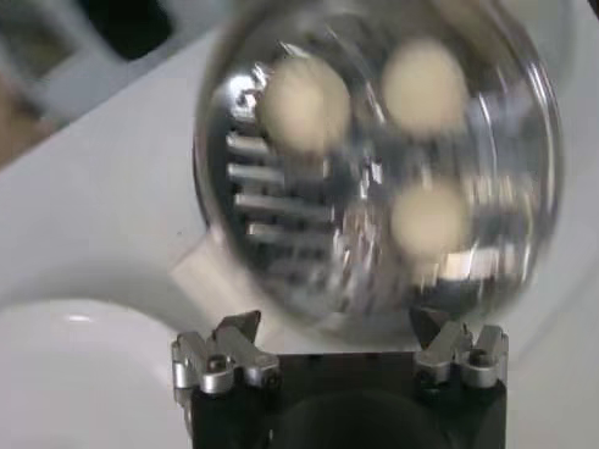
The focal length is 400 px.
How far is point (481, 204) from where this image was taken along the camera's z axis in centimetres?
36.9

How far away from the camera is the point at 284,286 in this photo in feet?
1.080

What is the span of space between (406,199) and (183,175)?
0.850 feet

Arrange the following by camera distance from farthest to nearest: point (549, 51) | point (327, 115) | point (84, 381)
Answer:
point (549, 51)
point (84, 381)
point (327, 115)

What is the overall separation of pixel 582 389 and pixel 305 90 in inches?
23.02

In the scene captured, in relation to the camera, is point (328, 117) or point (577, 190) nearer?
point (328, 117)

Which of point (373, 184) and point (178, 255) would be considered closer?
point (373, 184)

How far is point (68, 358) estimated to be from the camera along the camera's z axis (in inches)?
16.60

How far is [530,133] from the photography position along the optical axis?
0.339 meters

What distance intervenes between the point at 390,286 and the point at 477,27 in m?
0.238

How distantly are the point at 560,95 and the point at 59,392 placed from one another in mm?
763

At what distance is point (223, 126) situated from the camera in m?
0.330

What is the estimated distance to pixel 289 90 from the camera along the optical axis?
1.002 ft

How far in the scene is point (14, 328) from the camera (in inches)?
15.88

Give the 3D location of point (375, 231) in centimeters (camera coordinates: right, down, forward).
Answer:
(6.9, 0.6, 36.2)

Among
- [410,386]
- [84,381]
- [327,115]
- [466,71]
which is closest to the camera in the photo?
[410,386]

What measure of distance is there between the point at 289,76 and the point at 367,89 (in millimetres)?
90

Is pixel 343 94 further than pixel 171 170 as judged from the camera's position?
No

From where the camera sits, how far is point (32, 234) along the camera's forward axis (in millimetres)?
431

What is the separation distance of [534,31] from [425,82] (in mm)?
380

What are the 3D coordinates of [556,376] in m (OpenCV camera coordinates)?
(0.369, 0.217, 0.544)

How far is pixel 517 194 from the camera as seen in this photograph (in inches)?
13.74

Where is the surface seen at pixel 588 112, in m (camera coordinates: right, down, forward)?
(0.456, -0.176, 0.603)
